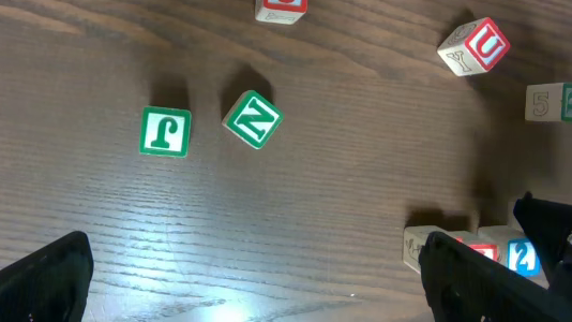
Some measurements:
To have a horizontal scan of the image reach the block @ column 476, row 46 only after the green-printed cube @ column 254, row 118, should it begin at the left or right edge?
left
If you had to point to where the block @ column 476, row 46 isn't, would you point left or right of centre?
left
